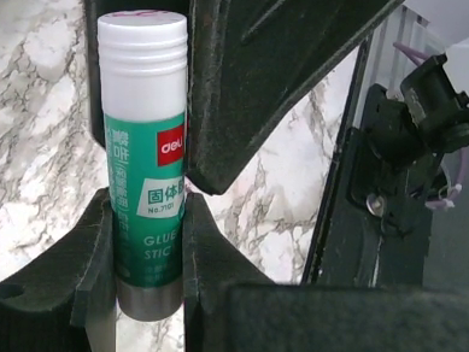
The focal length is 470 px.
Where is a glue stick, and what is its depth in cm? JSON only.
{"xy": [141, 44], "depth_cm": 9.6}
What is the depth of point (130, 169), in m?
0.108
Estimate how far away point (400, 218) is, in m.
0.538
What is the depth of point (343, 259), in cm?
48.9
